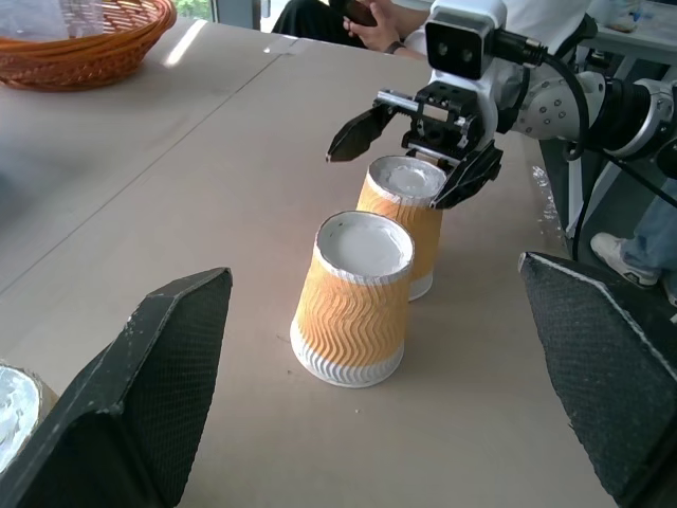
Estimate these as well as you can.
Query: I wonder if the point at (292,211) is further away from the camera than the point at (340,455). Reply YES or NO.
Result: YES.
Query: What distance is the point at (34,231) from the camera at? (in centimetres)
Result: ~31.6 cm.
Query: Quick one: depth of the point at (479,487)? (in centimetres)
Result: ~21.4 cm.
